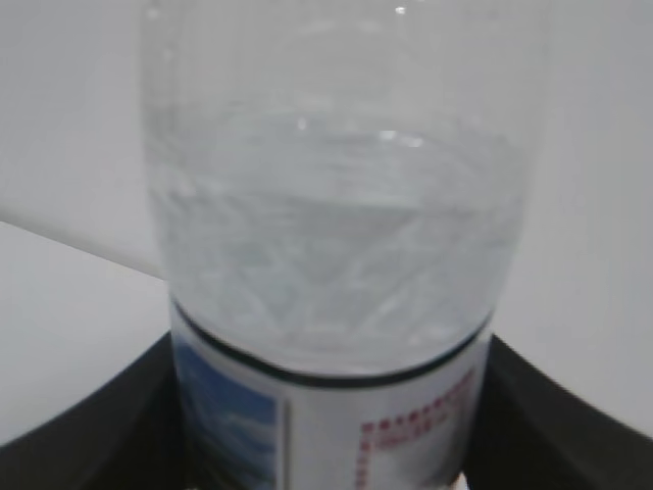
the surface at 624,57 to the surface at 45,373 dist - 0.475 metres
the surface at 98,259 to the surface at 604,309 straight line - 0.512 metres
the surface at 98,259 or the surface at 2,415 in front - The surface at 2,415
